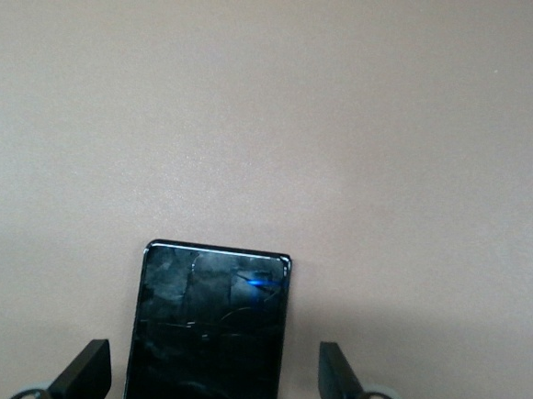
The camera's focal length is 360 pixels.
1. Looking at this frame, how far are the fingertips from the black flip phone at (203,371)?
1.2 centimetres.
